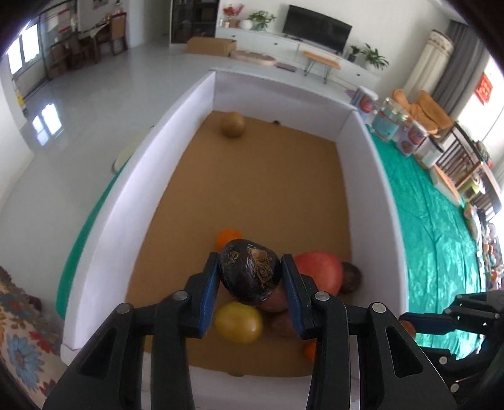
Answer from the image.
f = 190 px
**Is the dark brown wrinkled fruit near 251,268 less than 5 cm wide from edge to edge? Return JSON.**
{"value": true}

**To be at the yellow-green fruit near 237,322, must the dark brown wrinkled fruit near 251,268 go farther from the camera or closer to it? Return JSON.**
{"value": "farther"}

